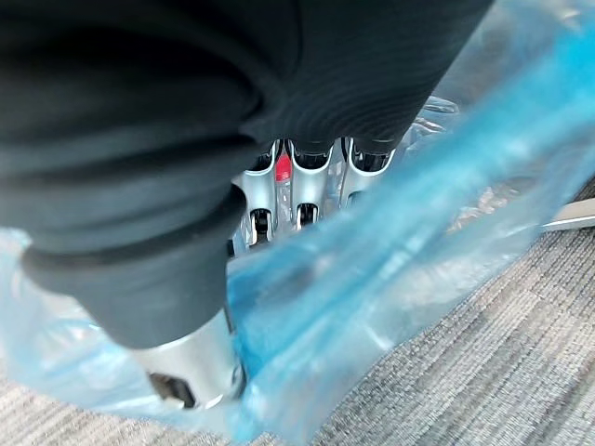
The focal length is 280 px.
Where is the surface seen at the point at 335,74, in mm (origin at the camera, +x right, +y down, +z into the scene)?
(10, -34, 59)

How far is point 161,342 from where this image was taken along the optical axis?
67 mm

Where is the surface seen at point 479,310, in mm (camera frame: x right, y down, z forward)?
(220, 89, 324)

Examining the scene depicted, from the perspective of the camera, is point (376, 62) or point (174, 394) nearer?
point (376, 62)

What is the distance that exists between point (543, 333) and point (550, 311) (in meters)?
0.028

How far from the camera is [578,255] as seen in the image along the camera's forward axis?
0.336 metres

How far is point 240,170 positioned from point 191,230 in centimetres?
1.7

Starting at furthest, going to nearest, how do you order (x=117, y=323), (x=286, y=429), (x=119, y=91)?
(x=286, y=429) → (x=117, y=323) → (x=119, y=91)

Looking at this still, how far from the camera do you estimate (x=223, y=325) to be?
79 mm

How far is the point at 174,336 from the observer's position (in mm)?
68

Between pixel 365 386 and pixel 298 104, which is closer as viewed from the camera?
pixel 298 104

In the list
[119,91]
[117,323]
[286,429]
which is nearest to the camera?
[119,91]

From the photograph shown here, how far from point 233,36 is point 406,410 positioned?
0.342 meters

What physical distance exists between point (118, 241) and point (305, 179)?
87 mm

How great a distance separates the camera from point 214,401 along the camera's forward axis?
0.285ft

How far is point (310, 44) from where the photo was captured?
2.07 inches

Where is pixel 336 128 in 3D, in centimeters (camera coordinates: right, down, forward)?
(1.3, -2.8, 7.6)

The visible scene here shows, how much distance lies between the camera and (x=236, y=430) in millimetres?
95

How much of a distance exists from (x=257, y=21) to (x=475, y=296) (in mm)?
382

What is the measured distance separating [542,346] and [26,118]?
0.419 metres

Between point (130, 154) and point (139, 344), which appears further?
point (139, 344)

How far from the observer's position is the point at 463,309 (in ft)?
1.072

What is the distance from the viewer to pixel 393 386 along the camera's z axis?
0.973ft
